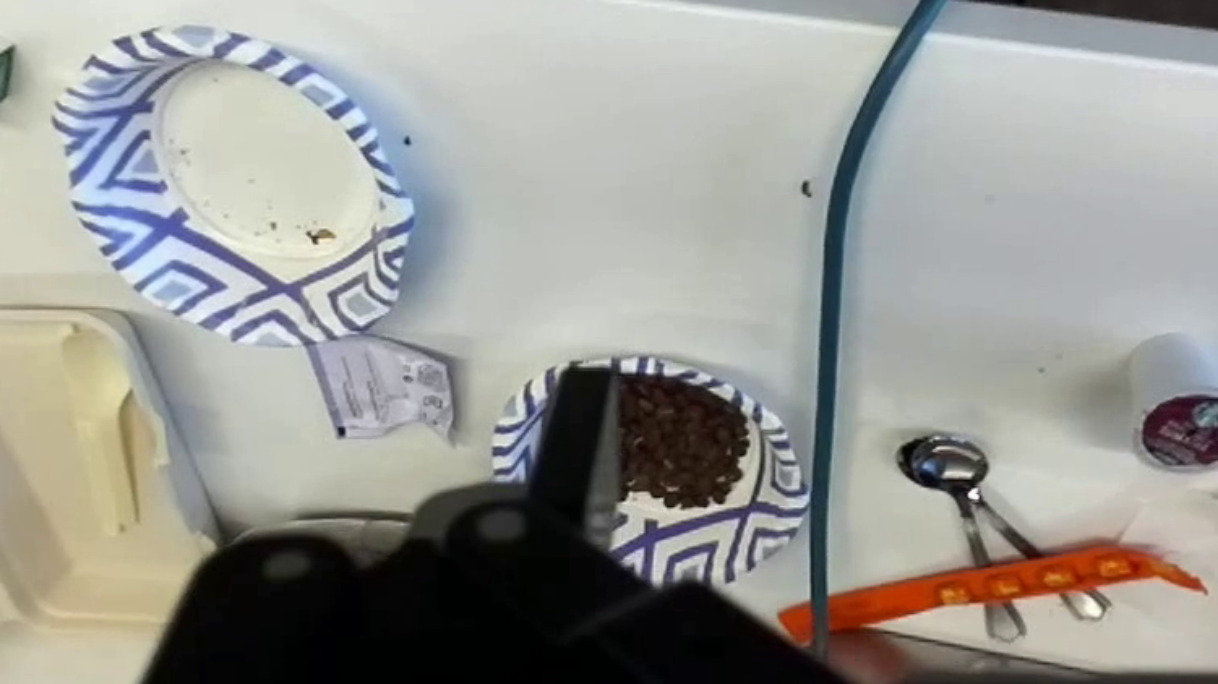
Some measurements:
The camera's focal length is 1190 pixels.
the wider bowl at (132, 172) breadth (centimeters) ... 14.9
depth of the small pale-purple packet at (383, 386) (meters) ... 0.589
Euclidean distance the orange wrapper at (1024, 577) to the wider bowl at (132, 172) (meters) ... 0.458
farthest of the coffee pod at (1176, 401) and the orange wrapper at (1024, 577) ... orange wrapper
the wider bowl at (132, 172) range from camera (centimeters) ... 51.8
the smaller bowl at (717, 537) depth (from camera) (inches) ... 23.3
